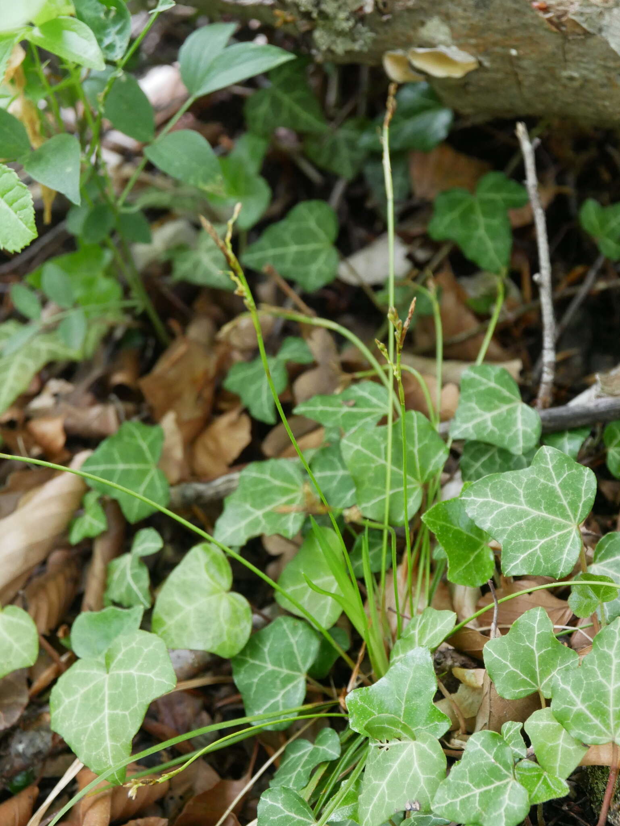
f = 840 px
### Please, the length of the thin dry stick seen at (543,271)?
114 millimetres

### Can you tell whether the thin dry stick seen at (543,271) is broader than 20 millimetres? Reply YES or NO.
NO

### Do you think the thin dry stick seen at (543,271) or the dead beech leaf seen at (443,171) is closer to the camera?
The thin dry stick

